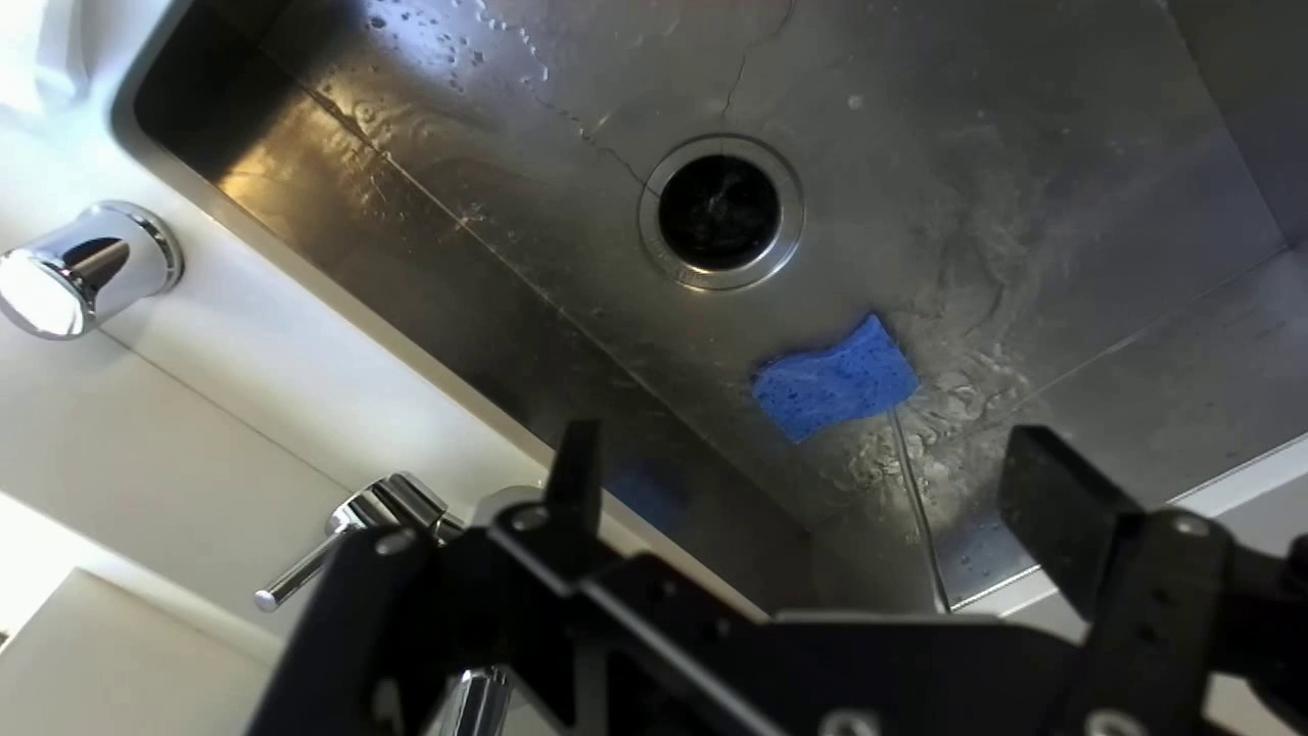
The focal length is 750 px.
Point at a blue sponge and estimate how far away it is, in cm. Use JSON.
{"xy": [836, 381], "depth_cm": 58.1}
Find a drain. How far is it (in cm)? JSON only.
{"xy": [719, 210], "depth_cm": 52.5}
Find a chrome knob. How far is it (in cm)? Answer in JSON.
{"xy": [93, 272], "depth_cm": 31.7}
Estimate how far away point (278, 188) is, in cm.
40.9
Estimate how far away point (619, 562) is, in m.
0.098
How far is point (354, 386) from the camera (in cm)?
40.5
